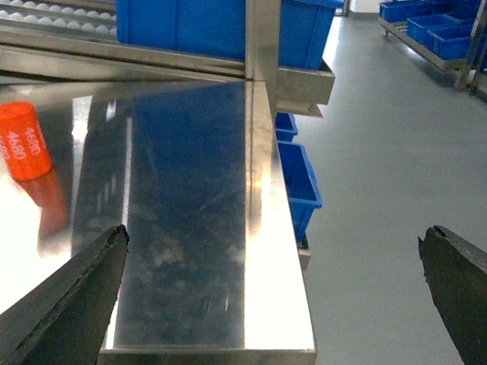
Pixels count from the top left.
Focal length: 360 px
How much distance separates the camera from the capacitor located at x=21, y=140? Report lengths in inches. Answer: 16
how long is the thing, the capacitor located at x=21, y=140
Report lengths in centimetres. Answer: 9
